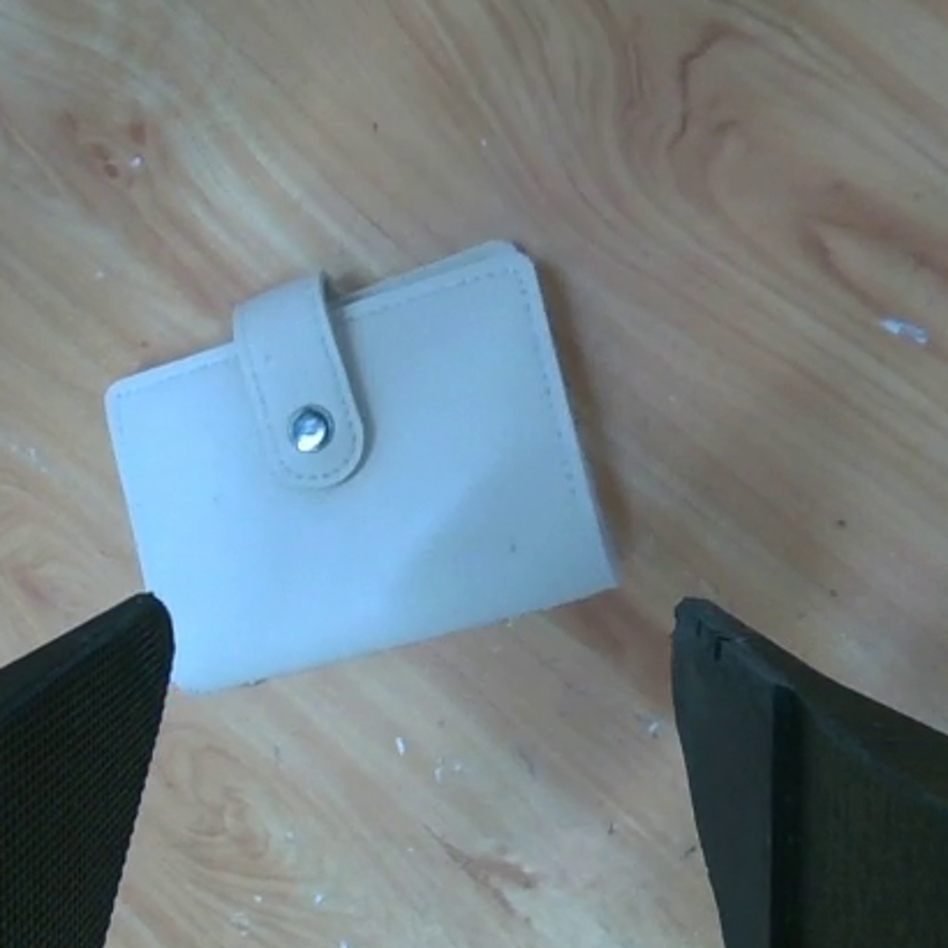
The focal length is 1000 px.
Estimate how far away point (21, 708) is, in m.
0.099
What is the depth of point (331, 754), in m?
0.239
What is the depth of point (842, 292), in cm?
20.2
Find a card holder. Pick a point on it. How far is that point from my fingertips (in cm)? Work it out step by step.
Where the fingertips would meet: at (420, 622), depth: about 14.9 cm
Card holder: at (357, 484), depth: about 21.2 cm
Ahead = object depth - fingertip depth = 21.2 - 14.9 = 6.3 cm
Right of the fingertips: about -1.6 cm
Down from the fingertips: about -2.1 cm
Total distance = sqrt(ahead^2 + right^2 + down^2) = sqrt(6.3^2 + (-1.6)^2 + (-2.1)^2) = 6.8 cm
